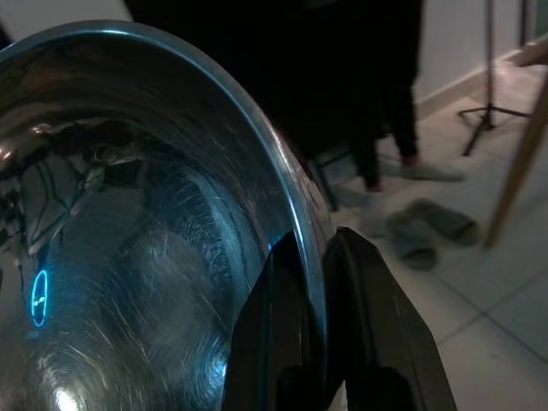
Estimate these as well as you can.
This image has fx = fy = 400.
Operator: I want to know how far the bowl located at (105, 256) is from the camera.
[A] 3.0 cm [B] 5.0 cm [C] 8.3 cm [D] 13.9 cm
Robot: D
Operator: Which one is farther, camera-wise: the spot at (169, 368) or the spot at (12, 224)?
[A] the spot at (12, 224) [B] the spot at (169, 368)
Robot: A
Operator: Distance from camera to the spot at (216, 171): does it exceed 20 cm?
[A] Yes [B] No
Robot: B
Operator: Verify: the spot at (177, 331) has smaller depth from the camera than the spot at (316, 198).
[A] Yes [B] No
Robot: B
